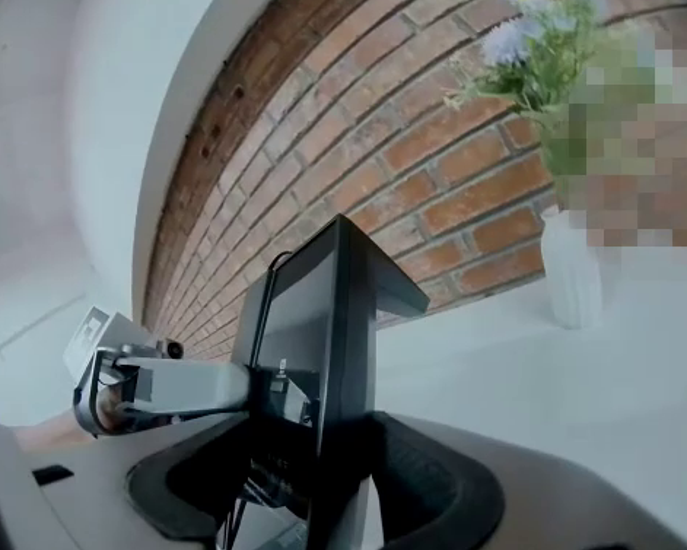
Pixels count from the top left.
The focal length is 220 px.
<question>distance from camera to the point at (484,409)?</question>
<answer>around 22.5 centimeters</answer>
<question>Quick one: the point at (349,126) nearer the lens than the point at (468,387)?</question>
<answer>nope</answer>
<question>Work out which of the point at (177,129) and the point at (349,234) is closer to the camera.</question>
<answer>the point at (349,234)</answer>
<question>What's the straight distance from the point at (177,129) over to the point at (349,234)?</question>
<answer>around 62.0 centimeters</answer>
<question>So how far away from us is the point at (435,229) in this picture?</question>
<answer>around 37.0 centimeters</answer>
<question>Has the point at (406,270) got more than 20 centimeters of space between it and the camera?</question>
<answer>yep</answer>
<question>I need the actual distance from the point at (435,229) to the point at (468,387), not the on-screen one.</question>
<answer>around 24.8 centimeters</answer>
